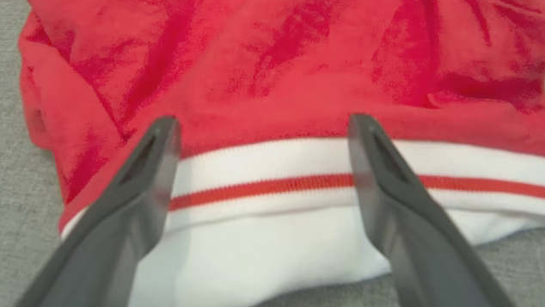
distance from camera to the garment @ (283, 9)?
approximately 152 millimetres

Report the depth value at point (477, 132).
approximately 129 millimetres

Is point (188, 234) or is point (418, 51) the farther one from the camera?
point (418, 51)

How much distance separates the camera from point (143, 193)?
approximately 82 millimetres

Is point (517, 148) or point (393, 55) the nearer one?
point (517, 148)

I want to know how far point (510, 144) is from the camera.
approximately 131 millimetres

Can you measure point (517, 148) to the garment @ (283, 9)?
approximately 88 millimetres

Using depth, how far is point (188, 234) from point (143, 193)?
approximately 29 millimetres

